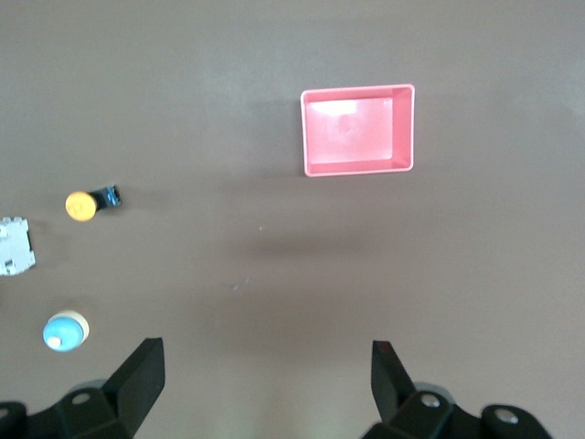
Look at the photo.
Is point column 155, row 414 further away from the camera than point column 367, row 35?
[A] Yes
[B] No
A
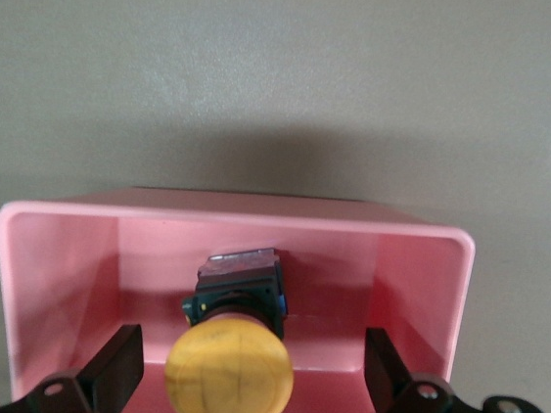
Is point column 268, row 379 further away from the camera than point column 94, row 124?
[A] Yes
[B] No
B
